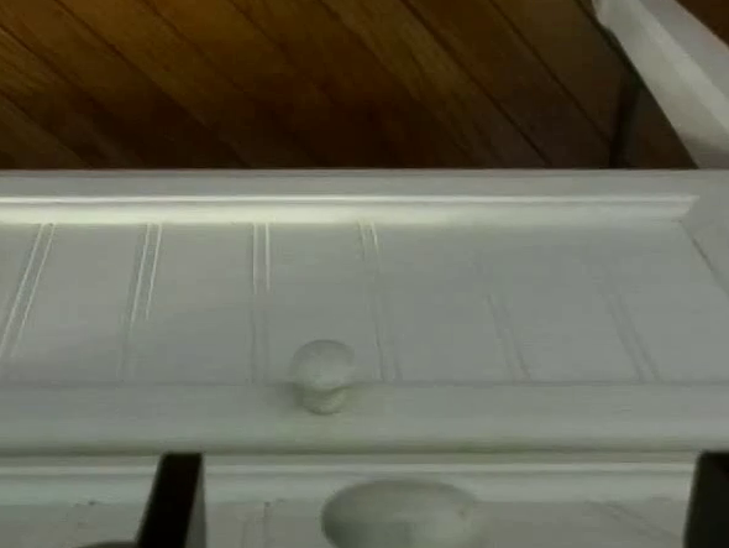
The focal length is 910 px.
Query: what is distance of the round white knob at column 321, row 363 to the camera
Result: About 356 millimeters
Query: The round white knob at column 321, row 363 less wide than 10 millimeters?
Result: No
